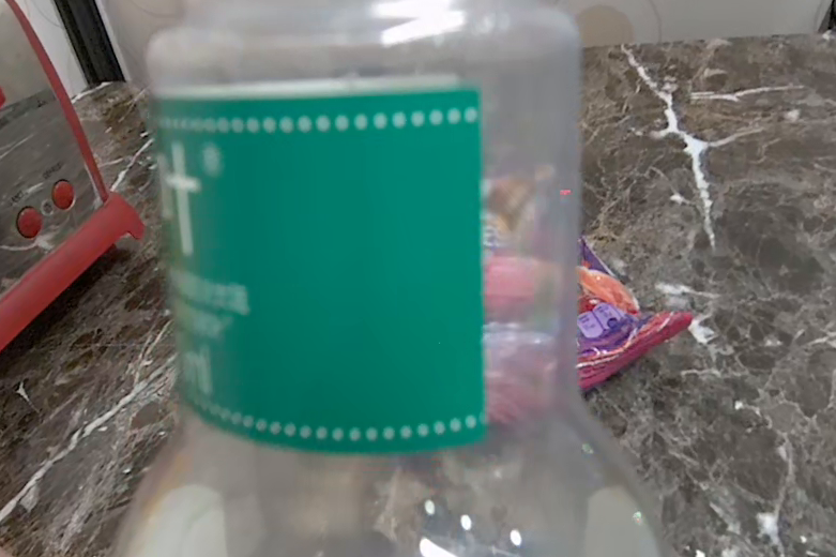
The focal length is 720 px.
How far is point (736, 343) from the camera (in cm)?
31.5
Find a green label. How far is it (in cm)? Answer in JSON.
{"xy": [337, 264], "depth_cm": 5.7}
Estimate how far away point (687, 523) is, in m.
0.25
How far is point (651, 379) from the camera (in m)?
0.31
